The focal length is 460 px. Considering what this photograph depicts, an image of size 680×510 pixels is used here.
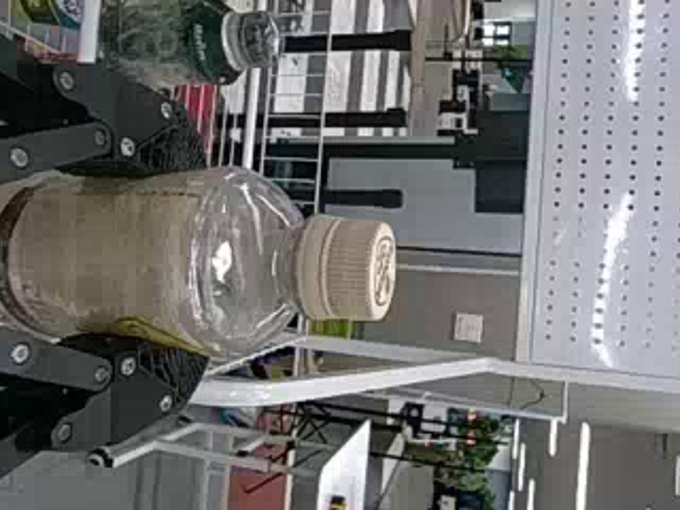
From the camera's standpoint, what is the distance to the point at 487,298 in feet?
6.699

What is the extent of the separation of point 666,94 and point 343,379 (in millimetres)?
445

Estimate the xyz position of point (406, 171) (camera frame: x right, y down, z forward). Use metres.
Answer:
(0.336, -0.418, 2.281)

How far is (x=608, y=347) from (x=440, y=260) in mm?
1725

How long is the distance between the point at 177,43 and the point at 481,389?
1997 mm

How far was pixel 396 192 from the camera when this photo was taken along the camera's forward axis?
1735 millimetres

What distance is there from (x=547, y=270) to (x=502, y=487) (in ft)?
12.551

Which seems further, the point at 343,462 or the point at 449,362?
the point at 343,462

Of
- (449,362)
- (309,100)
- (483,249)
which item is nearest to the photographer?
(449,362)

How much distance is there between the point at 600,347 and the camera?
463 millimetres

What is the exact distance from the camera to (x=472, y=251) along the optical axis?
2110 millimetres

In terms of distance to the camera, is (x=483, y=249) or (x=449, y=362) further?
(x=483, y=249)

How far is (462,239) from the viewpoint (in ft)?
7.128

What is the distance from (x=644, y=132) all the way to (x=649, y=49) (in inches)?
3.80

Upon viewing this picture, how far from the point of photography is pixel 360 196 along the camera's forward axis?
1763 mm

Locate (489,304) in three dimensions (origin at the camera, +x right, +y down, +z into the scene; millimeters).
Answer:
(676, 225, 2038)

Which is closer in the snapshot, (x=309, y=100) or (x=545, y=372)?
(x=545, y=372)

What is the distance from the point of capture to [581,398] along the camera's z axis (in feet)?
6.358

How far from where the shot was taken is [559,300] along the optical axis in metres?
0.475

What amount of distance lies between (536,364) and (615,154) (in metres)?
0.239

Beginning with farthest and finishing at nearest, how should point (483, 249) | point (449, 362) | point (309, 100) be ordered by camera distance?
point (309, 100)
point (483, 249)
point (449, 362)

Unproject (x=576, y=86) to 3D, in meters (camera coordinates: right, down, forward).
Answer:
(0.259, -0.185, 0.483)

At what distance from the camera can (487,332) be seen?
2033 millimetres
